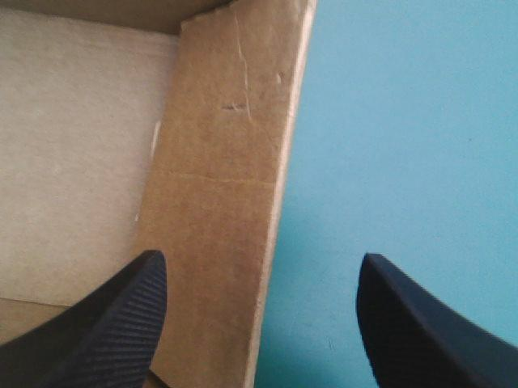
The Euclidean distance from the gripper fingertips to the box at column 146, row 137 is 15.6 cm.
